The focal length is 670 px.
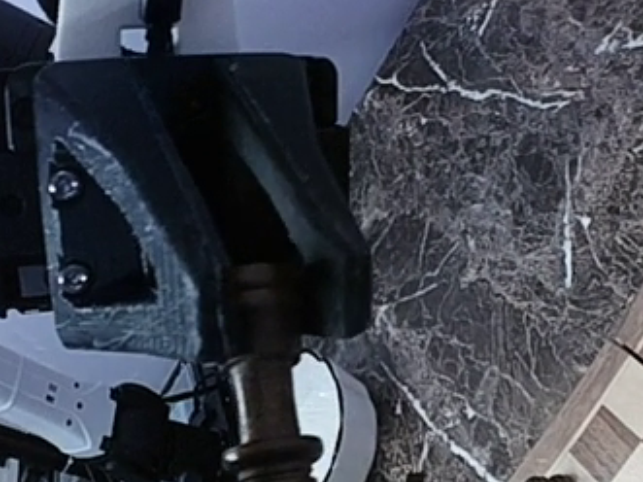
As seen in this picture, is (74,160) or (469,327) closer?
(74,160)

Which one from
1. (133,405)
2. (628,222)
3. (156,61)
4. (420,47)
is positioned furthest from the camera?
(420,47)

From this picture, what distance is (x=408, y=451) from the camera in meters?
0.44

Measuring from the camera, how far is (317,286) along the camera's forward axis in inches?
4.08

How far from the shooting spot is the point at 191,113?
14.8 cm

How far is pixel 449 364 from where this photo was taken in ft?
1.45

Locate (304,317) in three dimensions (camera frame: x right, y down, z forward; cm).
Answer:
(-0.3, 1.2, 10.5)

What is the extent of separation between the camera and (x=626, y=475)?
0.911 ft

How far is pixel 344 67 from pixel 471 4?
0.607 feet

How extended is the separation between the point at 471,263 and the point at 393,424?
0.420ft

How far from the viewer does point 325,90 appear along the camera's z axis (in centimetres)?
18.0

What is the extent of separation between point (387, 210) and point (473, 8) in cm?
19.9

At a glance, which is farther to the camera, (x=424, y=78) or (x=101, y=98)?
(x=424, y=78)

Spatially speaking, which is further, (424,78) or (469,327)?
(424,78)

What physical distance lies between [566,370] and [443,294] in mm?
130

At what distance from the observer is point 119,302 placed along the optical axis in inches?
4.98

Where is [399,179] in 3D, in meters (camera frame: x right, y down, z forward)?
(0.067, -0.053, 0.573)

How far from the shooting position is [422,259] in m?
0.51

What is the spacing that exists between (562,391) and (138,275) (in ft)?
0.95

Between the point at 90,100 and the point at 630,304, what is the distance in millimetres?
310

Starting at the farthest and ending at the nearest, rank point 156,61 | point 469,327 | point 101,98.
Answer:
point 469,327, point 156,61, point 101,98

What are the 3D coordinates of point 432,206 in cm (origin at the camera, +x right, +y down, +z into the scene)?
(8.7, -2.6, 52.1)

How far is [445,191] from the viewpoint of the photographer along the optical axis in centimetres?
51.2
